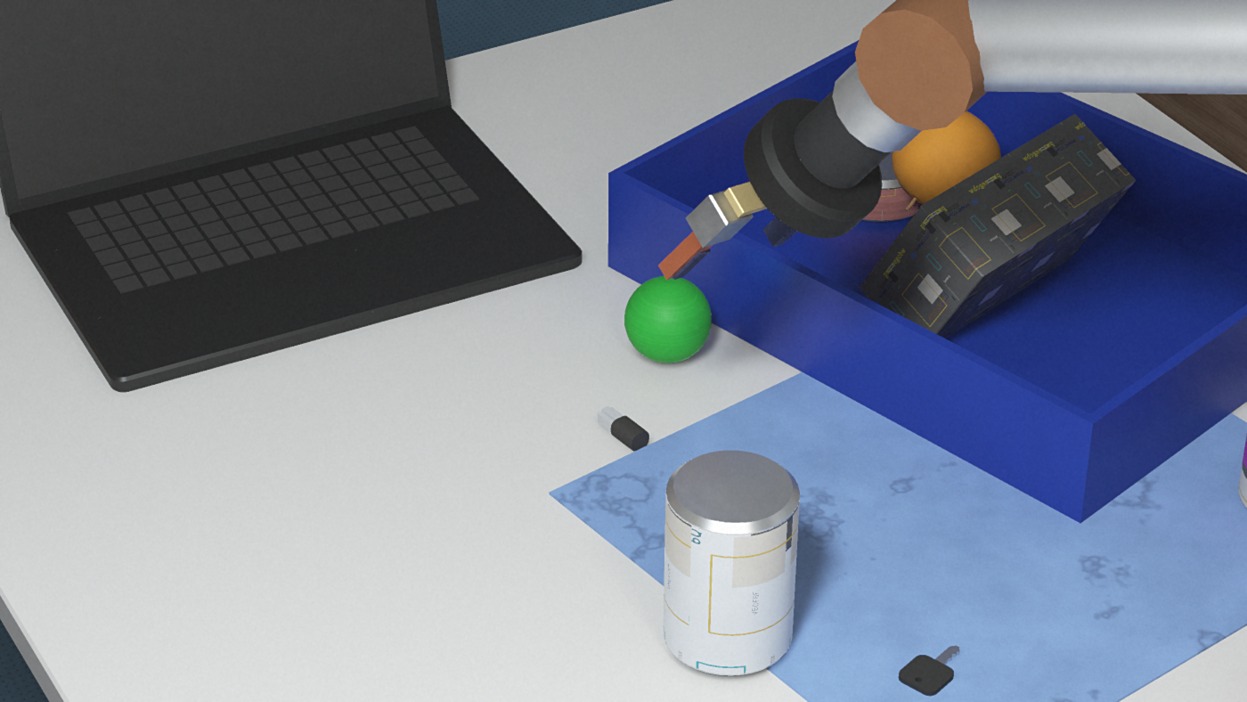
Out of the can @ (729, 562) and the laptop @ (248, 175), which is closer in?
can

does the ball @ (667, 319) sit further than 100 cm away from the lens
yes

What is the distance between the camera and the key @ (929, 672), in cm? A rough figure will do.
164

